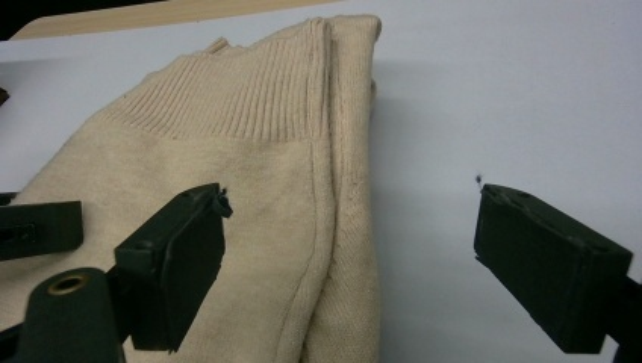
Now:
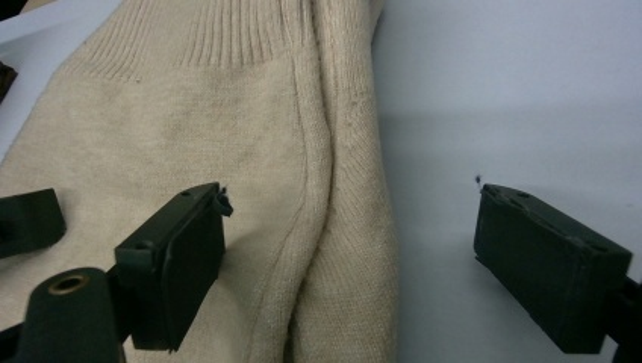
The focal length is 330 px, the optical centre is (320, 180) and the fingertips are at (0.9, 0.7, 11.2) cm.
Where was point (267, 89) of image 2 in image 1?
[288, 163]
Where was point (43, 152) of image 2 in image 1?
[71, 183]
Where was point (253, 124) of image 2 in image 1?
[273, 187]
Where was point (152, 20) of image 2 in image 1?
[190, 89]
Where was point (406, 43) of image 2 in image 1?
[388, 136]
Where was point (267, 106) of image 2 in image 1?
[287, 176]
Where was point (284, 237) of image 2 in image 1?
[299, 277]
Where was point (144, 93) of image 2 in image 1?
[180, 148]
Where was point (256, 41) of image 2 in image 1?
[283, 126]
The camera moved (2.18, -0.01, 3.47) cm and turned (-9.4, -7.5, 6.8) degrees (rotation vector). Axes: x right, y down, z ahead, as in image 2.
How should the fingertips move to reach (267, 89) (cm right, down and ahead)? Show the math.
Same point in image 1: (288, 163)
Lens distortion: small
Without the rotation = (288, 163) rotated by (9.4, 7.5, -6.8) degrees = (326, 109)
Parallax in x = 326 - 267 = 59 px
Pixels from centre = 326 - 320 = 6 px
Depth = (focal length * move right - pixels from centre * move ahead) / parallax = (330 * 2.18 - 6 * 3.47) / 59 = (719.4 - 20.82) / 59 = 698.58 / 59 = 11.8 cm
Right of the camera = (x - centre x) * depth / focal length = (267 - 320) * 11.8 / 330 = -1.9 cm
Down from the camera = (y - centre y) * depth / focal length = (89 - 180) * 11.8 / 330 = -3.3 cm
From the fingertips = (right, down, depth) - fingertips = (-1.9, -3.3, 11.8) - (0.9, 0.7, 11.2) = (-2.8, -4.0, 0.6) cm
If I closed now, would that point be between the fingertips? no
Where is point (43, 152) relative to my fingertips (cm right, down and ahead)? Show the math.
Same point in image 1: (71, 183)
Lens distortion: small
Without the rotation = (71, 183) rotated by (9.4, 7.5, -6.8) degrees = (131, 155)
Parallax in x = 131 - 43 = 88 px
Pixels from centre = 131 - 320 = -189 px
Depth = (focal length * move right - pixels from centre * move ahead) / parallax = (330 * 2.18 - (-189) * 3.47) / 88 = (719.4 - (-655.83)) / 88 = 1375.23 / 88 = 15.6 cm
Right of the camera = (x - centre x) * depth / focal length = (43 - 320) * 15.6 / 330 = -13.1 cm
Down from the camera = (y - centre y) * depth / focal length = (152 - 180) * 15.6 / 330 = -1.3 cm
From the fingertips = (right, down, depth) - fingertips = (-13.1, -1.3, 15.6) - (0.9, 0.7, 11.2) = (-14.0, -2.0, 4.4) cm
If I closed now, would that point be between the fingertips? no
